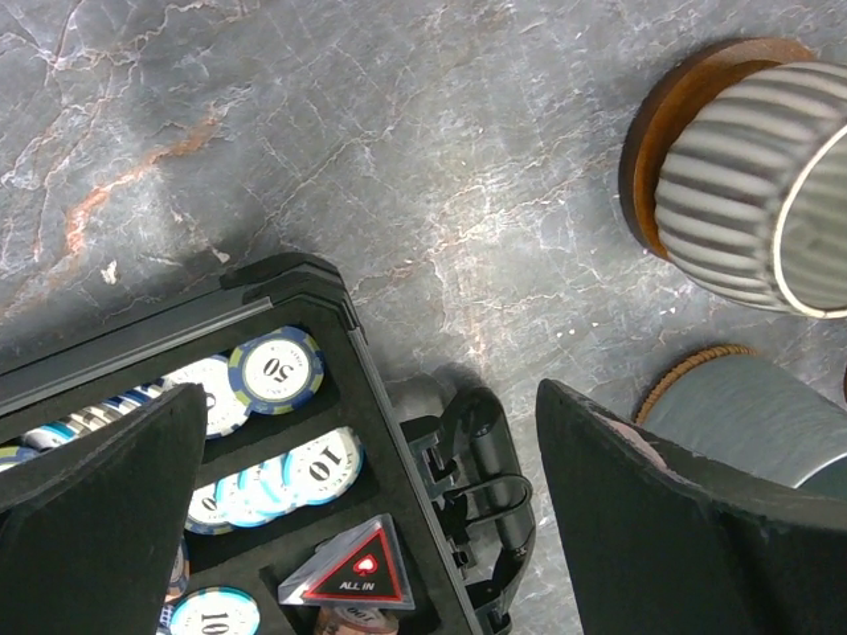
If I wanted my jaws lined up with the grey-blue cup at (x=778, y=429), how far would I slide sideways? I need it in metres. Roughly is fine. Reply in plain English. The sideways correction needed to align the end effector with the grey-blue cup at (x=778, y=429) is 0.19 m right.
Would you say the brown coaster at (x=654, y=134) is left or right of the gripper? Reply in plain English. To bring the tool in line with the brown coaster at (x=654, y=134), nudge it right.
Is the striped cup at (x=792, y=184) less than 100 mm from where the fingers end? No.
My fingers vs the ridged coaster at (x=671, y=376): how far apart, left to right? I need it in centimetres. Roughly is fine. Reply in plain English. The left/right gap between the gripper fingers and the ridged coaster at (x=671, y=376) measures 17 cm right.
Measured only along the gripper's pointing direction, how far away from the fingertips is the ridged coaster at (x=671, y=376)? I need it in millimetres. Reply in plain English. To be level with the ridged coaster at (x=671, y=376), the gripper must still advance 101 mm.
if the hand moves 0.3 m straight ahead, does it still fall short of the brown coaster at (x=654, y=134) No.
